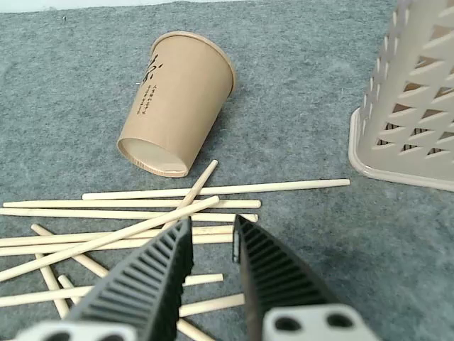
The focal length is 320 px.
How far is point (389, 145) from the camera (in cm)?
19.0
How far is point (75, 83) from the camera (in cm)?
30.9
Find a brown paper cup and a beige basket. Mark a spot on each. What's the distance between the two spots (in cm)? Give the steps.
Brown paper cup: at (185, 88), depth ~ 20.8 cm
Beige basket: at (402, 124), depth ~ 17.2 cm
Offset in the image plane ~ 12.4 cm
Depth offset = 20.8 - 17.2 = 3.6 cm
Distance = sqrt(offset in the image plane**2 + depth offset**2) = sqrt(12.4**2 + 3.6**2) = 12.9 cm
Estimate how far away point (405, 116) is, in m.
0.166
